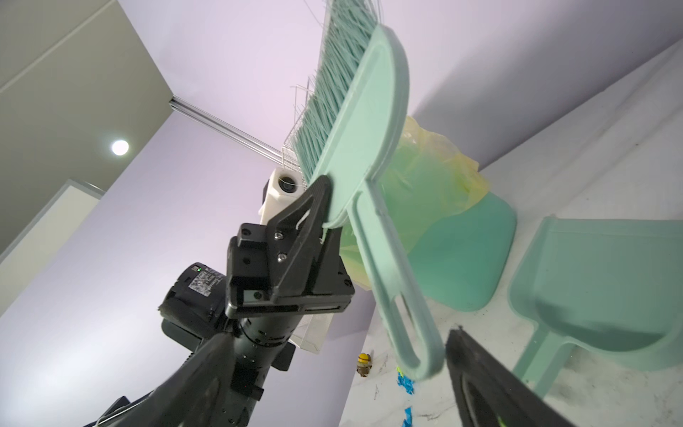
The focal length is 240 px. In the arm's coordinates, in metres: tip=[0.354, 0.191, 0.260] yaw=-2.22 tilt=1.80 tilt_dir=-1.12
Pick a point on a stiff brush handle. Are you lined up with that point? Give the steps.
Stiff brush handle: at (385, 260)
Spot straight below the gripper: below the picture
Error right in the picture ~ 0.036 m
Error up in the picture ~ 0.007 m
Picture right, in the arm's axes = (cos(yaw), sin(yaw)) = (cos(-2.22), sin(-2.22)) = (-0.605, -0.797)
Picture up, in the arm's axes = (-sin(yaw), cos(yaw)) = (0.797, -0.605)
Move = error right * picture right + error up * picture up = 0.036 * (-0.605, -0.797) + 0.007 * (0.797, -0.605) = (-0.016, -0.033) m
Target = tip + move = (0.354, 0.191) + (-0.016, -0.033) = (0.338, 0.158) m
Length of the move = sqrt((-0.016)**2 + (-0.033)**2) = 0.037 m
Lined up (within 0.02 m)? 0.037 >= 0.02, so no
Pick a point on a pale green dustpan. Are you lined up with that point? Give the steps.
Pale green dustpan: at (596, 285)
Spot straight below the gripper: below the picture
Error right in the picture ~ 0.105 m
Error up in the picture ~ 0.138 m
Picture right, in the arm's axes = (cos(yaw), sin(yaw)) = (cos(-2.22), sin(-2.22)) = (-0.605, -0.797)
Picture up, in the arm's axes = (-sin(yaw), cos(yaw)) = (0.797, -0.605)
Move = error right * picture right + error up * picture up = 0.105 * (-0.605, -0.797) + 0.138 * (0.797, -0.605) = (0.046, -0.167) m
Target = tip + move = (0.354, 0.191) + (0.046, -0.167) = (0.400, 0.024) m
Length of the move = sqrt(0.046**2 + (-0.167)**2) = 0.173 m
Lined up (within 0.02 m)? 0.173 >= 0.02, so no
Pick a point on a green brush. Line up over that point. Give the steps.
Green brush: at (345, 138)
Spot straight below the gripper: below the picture
Error right in the picture ~ 0.085 m
Error up in the picture ~ 0.049 m
Picture right, in the arm's axes = (cos(yaw), sin(yaw)) = (cos(-2.22), sin(-2.22)) = (-0.605, -0.797)
Picture up, in the arm's axes = (-sin(yaw), cos(yaw)) = (0.797, -0.605)
Move = error right * picture right + error up * picture up = 0.085 * (-0.605, -0.797) + 0.049 * (0.797, -0.605) = (-0.012, -0.097) m
Target = tip + move = (0.354, 0.191) + (-0.012, -0.097) = (0.342, 0.094) m
Length of the move = sqrt((-0.012)**2 + (-0.097)**2) = 0.098 m
Lined up before moving (within 0.02 m)? 0.098 >= 0.02, so no
